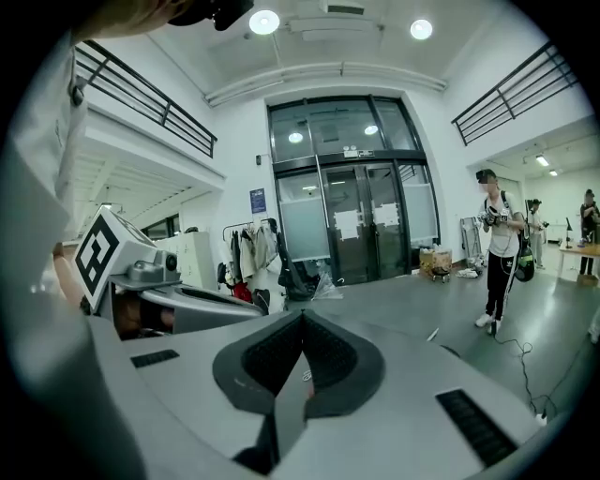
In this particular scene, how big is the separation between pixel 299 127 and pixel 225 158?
1.795 m

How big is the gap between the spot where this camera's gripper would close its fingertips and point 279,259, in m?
2.226

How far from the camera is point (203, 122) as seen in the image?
2.233 metres

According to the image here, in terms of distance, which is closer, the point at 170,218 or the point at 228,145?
the point at 228,145

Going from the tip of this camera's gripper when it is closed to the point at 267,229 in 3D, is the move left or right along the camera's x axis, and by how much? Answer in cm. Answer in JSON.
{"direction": "left", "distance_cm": 53.6}

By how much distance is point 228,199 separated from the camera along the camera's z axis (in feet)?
8.534

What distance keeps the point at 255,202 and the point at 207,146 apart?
1.694 m

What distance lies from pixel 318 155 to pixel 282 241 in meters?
1.878

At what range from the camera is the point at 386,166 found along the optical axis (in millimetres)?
2577

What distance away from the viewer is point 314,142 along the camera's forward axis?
2748 millimetres

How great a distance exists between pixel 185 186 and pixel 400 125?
541.5cm

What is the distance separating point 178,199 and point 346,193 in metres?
3.826

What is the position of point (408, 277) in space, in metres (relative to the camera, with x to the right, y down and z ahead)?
(2.246, 0.803, 2.526)

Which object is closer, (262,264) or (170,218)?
(262,264)

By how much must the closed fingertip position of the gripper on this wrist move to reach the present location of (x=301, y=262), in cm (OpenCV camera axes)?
(0.0, 46.7, 292.9)

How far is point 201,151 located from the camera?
2088mm

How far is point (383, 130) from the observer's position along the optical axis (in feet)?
8.454

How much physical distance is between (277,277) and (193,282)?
5.623 feet

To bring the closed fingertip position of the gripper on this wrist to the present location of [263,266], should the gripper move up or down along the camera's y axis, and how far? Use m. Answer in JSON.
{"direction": "down", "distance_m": 0.382}

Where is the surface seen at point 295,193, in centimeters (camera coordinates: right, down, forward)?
(-12.2, -93.1, 281.9)

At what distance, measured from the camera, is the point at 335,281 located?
2.731m

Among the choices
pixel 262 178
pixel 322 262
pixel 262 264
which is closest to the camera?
pixel 262 264

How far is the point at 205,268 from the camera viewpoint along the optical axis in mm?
2463

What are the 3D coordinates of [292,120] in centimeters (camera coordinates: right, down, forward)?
(-20.7, -280.8, 277.6)

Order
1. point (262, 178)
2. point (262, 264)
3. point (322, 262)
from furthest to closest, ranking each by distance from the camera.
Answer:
point (322, 262) > point (262, 178) > point (262, 264)

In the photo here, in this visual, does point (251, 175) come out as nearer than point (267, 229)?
No

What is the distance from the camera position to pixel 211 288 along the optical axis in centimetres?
247.8
